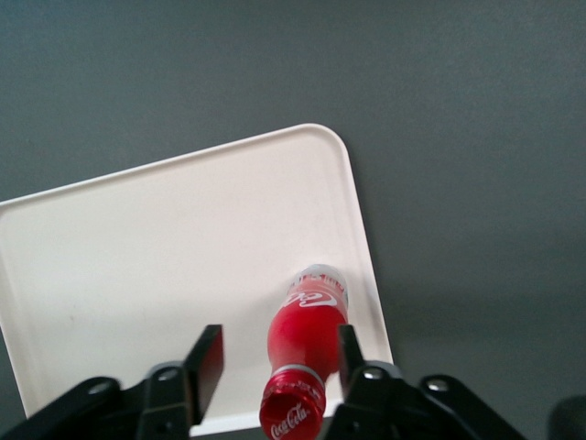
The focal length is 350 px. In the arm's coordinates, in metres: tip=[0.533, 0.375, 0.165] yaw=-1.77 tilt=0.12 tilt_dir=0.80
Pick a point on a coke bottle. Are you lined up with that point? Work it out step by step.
Coke bottle: at (307, 329)
Where the gripper would land: (295, 292)
Offset right in the picture ≈ 0.011 m
Offset up in the picture ≈ -0.009 m
Picture right, in the arm's axes = (cos(yaw), sin(yaw)) = (cos(-1.77), sin(-1.77)) = (-0.198, -0.980)
Picture up, in the arm's axes = (-sin(yaw), cos(yaw)) = (0.980, -0.198)
Move = offset right × picture right + offset up × picture up = 0.011 × (-0.198, -0.980) + (-0.009) × (0.980, -0.198) = (-0.011, -0.009) m
Target = tip + move = (0.533, 0.375) + (-0.011, -0.009) = (0.522, 0.366) m
Length of the move = √((-0.011)² + (-0.009)²) = 0.014 m
Lined up (within 0.02 m)? 0.014 < 0.02, so yes
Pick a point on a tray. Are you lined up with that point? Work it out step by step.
Tray: at (165, 257)
Where the gripper would land: (295, 292)
Offset right in the picture ≈ -0.134 m
Offset up in the picture ≈ 0.010 m
Picture right, in the arm's axes = (cos(yaw), sin(yaw)) = (cos(-1.77), sin(-1.77)) = (-0.198, -0.980)
Picture up, in the arm's axes = (-sin(yaw), cos(yaw)) = (0.980, -0.198)
Move = offset right × picture right + offset up × picture up = -0.134 × (-0.198, -0.980) + 0.010 × (0.980, -0.198) = (0.036, 0.129) m
Target = tip + move = (0.533, 0.375) + (0.036, 0.129) = (0.569, 0.504) m
Length of the move = √(0.036² + 0.129²) = 0.134 m
Lined up (within 0.02 m)? 0.134 ≥ 0.02, so no
